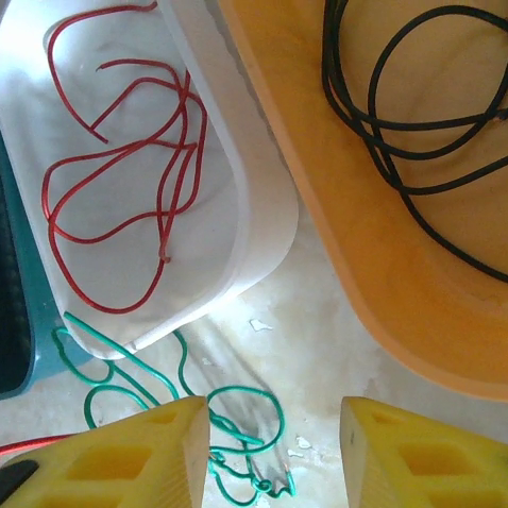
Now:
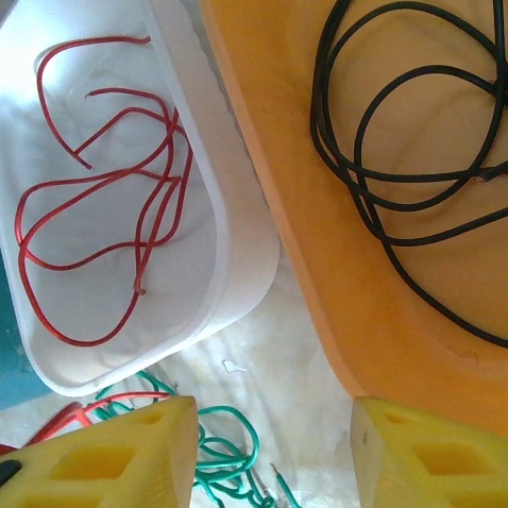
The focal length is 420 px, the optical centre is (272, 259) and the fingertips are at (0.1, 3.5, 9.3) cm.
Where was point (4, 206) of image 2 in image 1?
[29, 184]
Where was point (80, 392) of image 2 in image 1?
[118, 355]
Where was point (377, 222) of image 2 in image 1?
[394, 173]
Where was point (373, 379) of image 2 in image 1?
[398, 329]
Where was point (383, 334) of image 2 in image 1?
[405, 283]
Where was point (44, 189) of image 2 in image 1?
[65, 166]
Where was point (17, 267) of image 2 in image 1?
[48, 242]
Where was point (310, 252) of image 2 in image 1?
[330, 205]
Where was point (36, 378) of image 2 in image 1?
[76, 346]
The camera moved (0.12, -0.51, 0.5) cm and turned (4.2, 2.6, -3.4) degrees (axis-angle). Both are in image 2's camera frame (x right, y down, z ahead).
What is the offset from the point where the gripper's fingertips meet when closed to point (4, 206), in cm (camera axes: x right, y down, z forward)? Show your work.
In image 1: (29, 184)
Lens distortion: small
Without the rotation = (29, 184) rotated by (-4.2, -2.6, 3.4) degrees = (10, 199)
Parallax in y = 199 - 206 = -7 px, too small to triangulate
Depth ~ 26.2 cm
Right of the camera ~ -16.9 cm
Down from the camera ~ -3.3 cm
From the fingertips = (right, down, depth) - fingertips = (-16.9, -3.3, 26.2) - (0.1, 3.5, 9.3) = (-17.0, -6.8, 16.9) cm
Between the fingers? no
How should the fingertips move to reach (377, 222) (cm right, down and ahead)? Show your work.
In image 1: (394, 173)
Lens distortion: small
Without the rotation = (394, 173) rotated by (-4.2, -2.6, 3.4) degrees = (376, 212)
Parallax in y = 212 - 222 = -10 px
Pixels from centre = 212 - 259 = -47 px
Depth = (focal length * move down - pixels from centre * move ahead) / parallax = (420 * (-0.51) - (-47) * 0.5) / (-10) = (-214.2 - (-23.5)) / (-10) = -190.7 / (-10) = 19.1 cm
Right of the camera = (x - centre x) * depth / focal length = (377 - 272) * 19.1 / 420 = 4.8 cm
Down from the camera = (y - centre y) * depth / focal length = (222 - 259) * 19.1 / 420 = -1.7 cm
From the fingertips = (right, down, depth) - fingertips = (4.8, -1.7, 19.1) - (0.1, 3.5, 9.3) = (4.7, -5.2, 9.8) cm
Between the fingers? no
